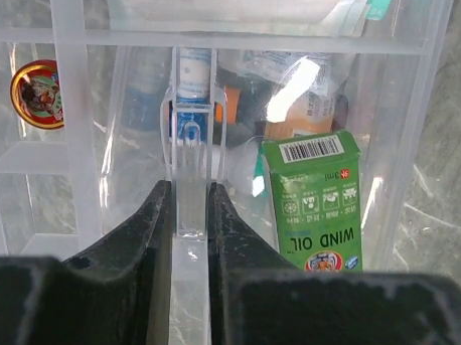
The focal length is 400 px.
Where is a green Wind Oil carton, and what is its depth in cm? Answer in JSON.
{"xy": [311, 170], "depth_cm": 14.3}
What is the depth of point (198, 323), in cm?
39.7
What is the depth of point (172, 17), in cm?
13.0
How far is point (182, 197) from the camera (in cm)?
15.2
